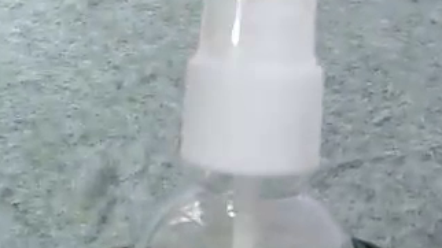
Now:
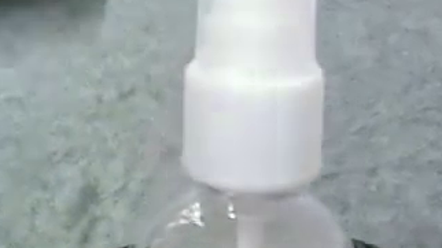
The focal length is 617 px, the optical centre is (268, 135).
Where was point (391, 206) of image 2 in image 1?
[418, 195]
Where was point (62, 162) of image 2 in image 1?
[79, 144]
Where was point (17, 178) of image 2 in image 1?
[35, 159]
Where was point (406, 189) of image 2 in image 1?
[434, 179]
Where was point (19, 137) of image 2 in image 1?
[38, 119]
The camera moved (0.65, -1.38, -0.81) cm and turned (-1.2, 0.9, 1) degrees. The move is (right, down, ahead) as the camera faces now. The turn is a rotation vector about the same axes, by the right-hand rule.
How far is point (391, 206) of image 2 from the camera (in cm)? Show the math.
Match in image 1: (418, 195)
Lens distortion: small
Without the rotation = (418, 195) rotated by (1.2, -0.9, -1) degrees = (408, 179)
Shift in y = 179 − 206 = -27 px
Pixels from centre = 179 − 135 = 44 px
Depth = (focal length × move down − pixels from centre × move ahead) ÷ shift = (617 × (-1.38) − 44 × (-0.81)) ÷ (-27) = (-851.46 − (-35.64)) ÷ (-27) = -815.82 ÷ (-27) = 30.2 cm
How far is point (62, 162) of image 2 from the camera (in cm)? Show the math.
Match in image 1: (79, 144)
Lens distortion: small
Without the rotation = (79, 144) rotated by (1.2, -0.9, -1) degrees = (68, 134)
Shift in y = 134 − 162 = -28 px
Pixels from centre = 134 − 135 = -1 px
Depth = (focal length × move down − pixels from centre × move ahead) ÷ shift = (617 × (-1.38) − (-1) × (-0.81)) ÷ (-28) = (-851.46 − 0.81) ÷ (-28) = -852.27 ÷ (-28) = 30.4 cm
